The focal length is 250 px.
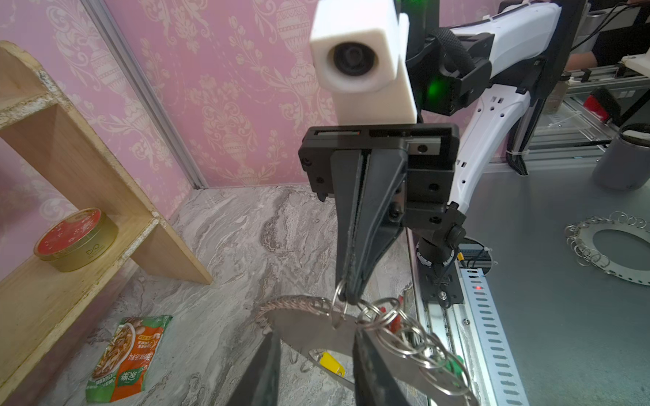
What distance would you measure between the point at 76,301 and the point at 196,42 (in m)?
0.588

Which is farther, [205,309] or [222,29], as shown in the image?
[222,29]

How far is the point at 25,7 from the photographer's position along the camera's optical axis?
0.462 meters

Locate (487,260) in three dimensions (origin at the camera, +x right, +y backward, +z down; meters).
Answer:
(0.324, -0.505, 0.106)

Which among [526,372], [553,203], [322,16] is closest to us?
[322,16]

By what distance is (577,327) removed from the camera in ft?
1.326

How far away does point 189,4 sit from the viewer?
0.565m

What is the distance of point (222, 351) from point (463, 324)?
44.1cm

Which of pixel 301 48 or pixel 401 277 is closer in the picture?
pixel 401 277

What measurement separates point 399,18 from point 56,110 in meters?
0.431

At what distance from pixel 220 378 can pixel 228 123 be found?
0.626 meters

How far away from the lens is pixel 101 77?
597mm

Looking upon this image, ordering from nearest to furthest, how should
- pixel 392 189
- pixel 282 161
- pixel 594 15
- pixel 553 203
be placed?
pixel 392 189 < pixel 594 15 < pixel 553 203 < pixel 282 161

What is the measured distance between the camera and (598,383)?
357 millimetres

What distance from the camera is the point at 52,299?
1.113ft

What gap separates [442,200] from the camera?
172 mm

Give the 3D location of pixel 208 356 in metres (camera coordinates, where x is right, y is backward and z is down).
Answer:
(-0.224, -0.464, 0.273)

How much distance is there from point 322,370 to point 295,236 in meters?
0.296

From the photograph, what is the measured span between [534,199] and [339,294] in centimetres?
67.2

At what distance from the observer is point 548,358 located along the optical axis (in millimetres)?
384

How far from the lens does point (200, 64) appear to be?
0.651 meters

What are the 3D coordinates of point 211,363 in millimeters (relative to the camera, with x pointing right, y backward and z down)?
(-212, -453, 280)

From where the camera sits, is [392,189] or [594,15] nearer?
[392,189]
